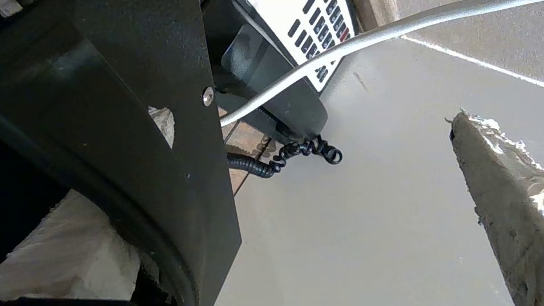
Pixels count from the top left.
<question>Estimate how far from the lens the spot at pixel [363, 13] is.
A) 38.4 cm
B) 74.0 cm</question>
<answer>A</answer>
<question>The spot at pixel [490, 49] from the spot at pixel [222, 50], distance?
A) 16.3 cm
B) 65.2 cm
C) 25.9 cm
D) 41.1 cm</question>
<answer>C</answer>
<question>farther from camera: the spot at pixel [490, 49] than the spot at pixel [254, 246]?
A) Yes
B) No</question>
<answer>B</answer>
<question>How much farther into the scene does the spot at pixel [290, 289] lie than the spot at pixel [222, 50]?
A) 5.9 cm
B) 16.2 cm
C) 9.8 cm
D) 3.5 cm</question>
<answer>B</answer>
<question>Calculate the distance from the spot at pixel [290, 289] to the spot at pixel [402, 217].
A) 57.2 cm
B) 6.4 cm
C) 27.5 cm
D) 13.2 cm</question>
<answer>D</answer>
